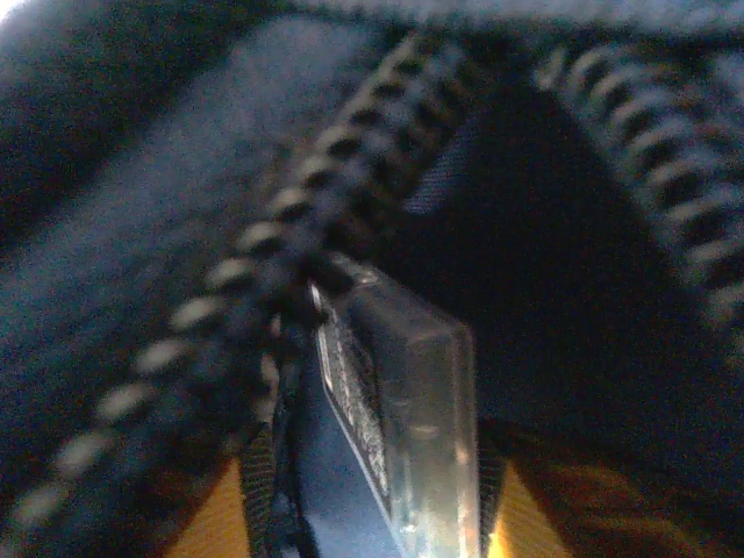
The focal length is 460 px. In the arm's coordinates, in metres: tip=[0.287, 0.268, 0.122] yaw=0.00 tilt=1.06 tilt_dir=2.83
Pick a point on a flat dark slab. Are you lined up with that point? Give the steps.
Flat dark slab: pixel (395, 407)
Spot straight below the gripper: (391, 446)
Gap right in the picture ≈ 0.003 m
Gap up in the picture ≈ 0.010 m
Picture right, in the arm's axes = (cos(yaw), sin(yaw)) = (cos(0.00), sin(0.00)) = (1.000, 0.000)
Picture up, in the arm's axes = (-sin(yaw), cos(yaw)) = (0.000, 1.000)
Move = gap right × picture right + gap up × picture up = 0.003 × (1.000, 0.000) + 0.010 × (0.000, 1.000) = (0.003, 0.010) m
Goal = tip + move = (0.287, 0.268) + (0.003, 0.010) = (0.290, 0.278) m
Distance to move = √(0.003² + 0.010²) = 0.010 m
Lined up (within 0.02 m)? 0.010 < 0.02, so yes
